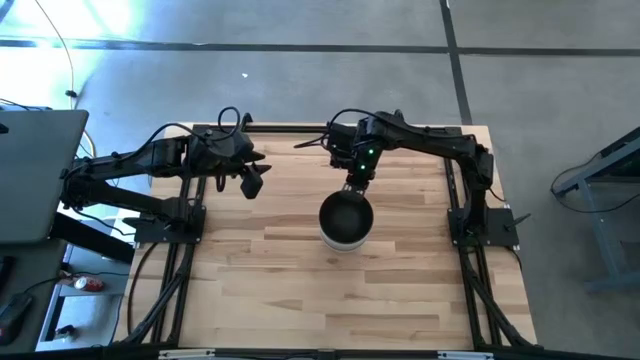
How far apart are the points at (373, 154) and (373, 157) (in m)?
0.01
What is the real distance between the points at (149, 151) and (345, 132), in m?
0.41
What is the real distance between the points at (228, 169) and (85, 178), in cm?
28.5
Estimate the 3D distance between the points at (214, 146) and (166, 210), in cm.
37.1
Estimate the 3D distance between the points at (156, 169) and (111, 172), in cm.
9.6
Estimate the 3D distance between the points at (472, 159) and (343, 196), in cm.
29.4
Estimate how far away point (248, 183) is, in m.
0.72
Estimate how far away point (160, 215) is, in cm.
88.6
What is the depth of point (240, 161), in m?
0.73
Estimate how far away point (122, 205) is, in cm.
79.5
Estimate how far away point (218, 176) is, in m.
0.73
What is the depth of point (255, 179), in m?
0.72
